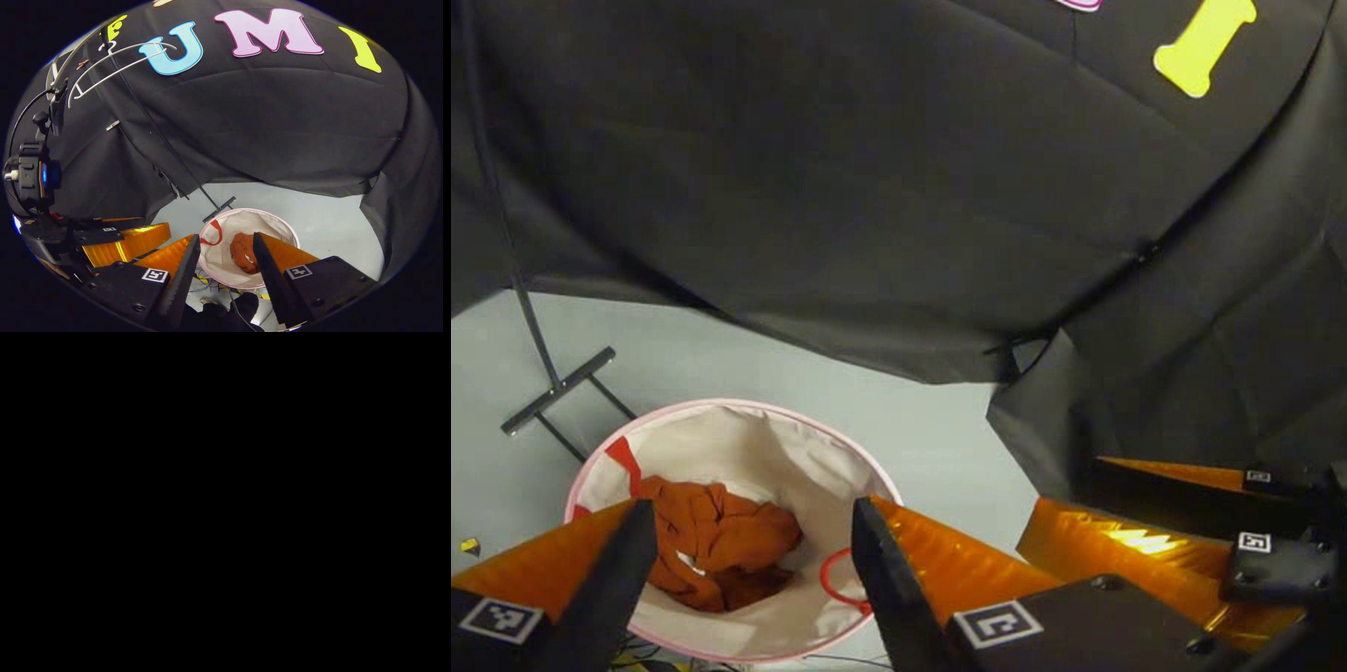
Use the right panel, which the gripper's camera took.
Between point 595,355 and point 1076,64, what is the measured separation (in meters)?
1.151

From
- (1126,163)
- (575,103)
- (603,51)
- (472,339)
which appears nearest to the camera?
(603,51)

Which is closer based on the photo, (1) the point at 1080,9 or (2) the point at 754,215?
(1) the point at 1080,9

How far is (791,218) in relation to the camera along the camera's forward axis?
746 mm

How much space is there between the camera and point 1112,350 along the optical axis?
1.028 m

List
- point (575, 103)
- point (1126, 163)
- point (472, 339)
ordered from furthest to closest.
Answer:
point (472, 339) → point (1126, 163) → point (575, 103)

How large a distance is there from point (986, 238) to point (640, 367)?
0.817 metres

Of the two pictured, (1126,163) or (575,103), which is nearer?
(575,103)

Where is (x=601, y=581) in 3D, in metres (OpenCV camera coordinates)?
(-0.063, 0.070, 0.083)

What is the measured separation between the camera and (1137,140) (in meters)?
0.628

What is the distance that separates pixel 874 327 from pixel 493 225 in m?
0.878

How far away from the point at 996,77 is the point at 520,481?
121.3 cm

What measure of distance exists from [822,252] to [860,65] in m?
0.393

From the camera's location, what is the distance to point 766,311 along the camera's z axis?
97.6cm

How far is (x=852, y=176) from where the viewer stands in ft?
2.211

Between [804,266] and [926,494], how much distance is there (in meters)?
0.649

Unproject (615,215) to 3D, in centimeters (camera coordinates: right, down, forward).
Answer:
(-49.3, -24.1, 70.3)

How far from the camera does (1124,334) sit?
0.992m

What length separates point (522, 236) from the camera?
72.0cm

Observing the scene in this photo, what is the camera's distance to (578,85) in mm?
461

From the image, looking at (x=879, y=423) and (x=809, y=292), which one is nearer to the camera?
(x=809, y=292)

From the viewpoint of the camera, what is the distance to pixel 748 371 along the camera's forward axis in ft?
3.507

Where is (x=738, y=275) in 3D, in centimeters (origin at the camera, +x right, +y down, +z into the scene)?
(-30.9, -13.3, 86.9)
